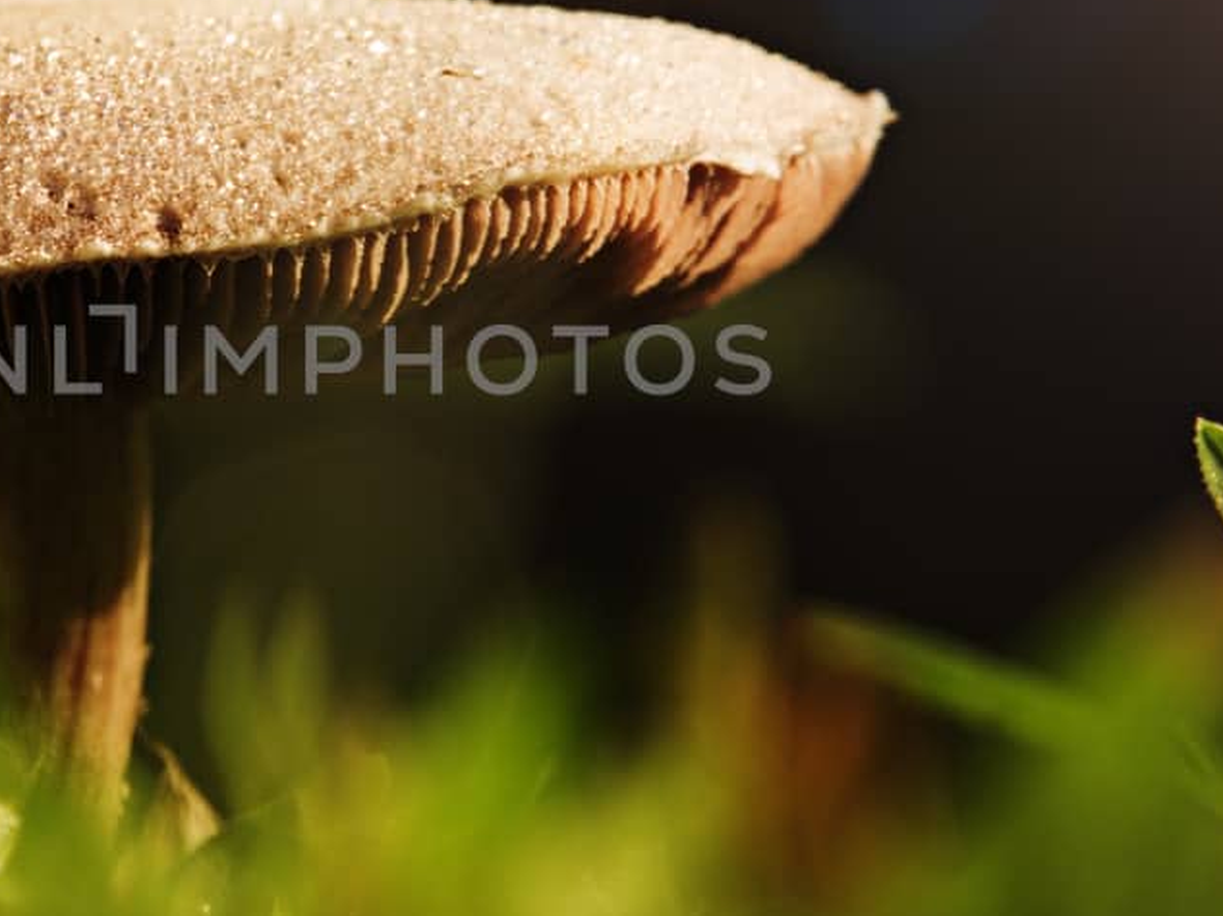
- How far from the camera would you say the mushroom stem is?
- 75mm.
